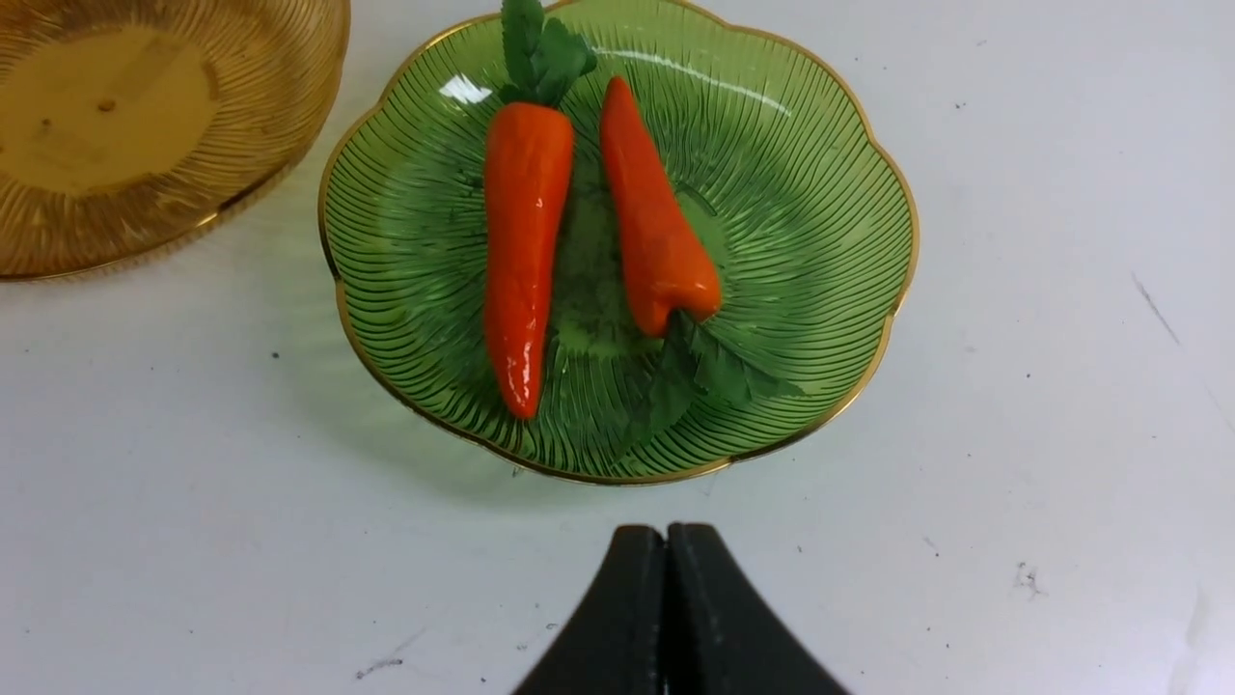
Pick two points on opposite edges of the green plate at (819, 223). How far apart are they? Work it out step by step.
Physical size ≈ 24.5 cm
Opposite edges: (347, 133), (887, 343)
Apparent size = √((887 - 347)² + (343 - 133)²) = 579 px
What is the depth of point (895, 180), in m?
0.387
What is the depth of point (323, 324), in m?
0.382
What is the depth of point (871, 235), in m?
0.393
